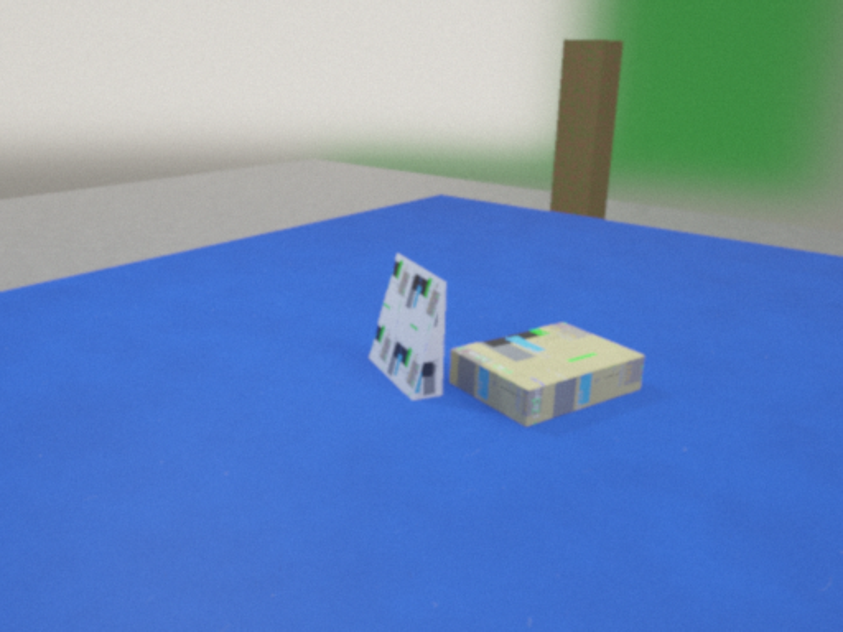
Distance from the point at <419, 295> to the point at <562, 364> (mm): 111
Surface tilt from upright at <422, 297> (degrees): 16
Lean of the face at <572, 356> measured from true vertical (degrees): 90
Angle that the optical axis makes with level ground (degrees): 19
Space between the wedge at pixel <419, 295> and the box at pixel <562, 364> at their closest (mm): 14
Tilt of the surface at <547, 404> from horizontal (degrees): 90
